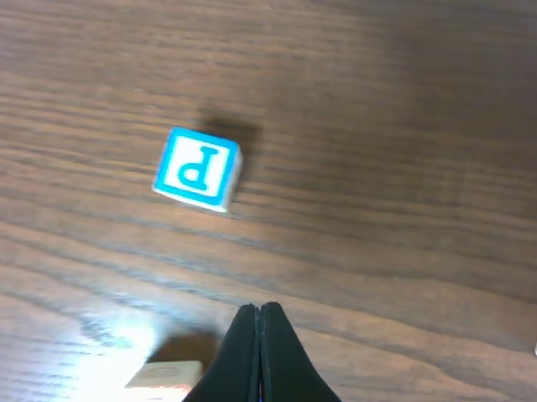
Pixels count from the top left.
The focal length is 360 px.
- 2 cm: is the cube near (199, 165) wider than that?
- yes
